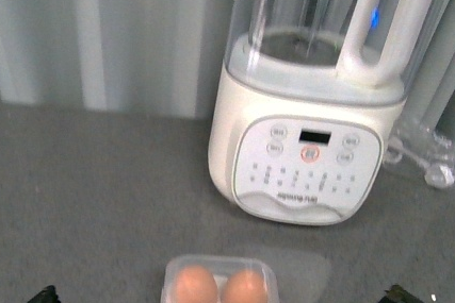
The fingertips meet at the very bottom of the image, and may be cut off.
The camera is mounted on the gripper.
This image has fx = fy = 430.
the white kitchen appliance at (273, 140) ahead of fingertips along the approach axis - 36 centimeters
the white kitchen appliance L/R of the gripper - right
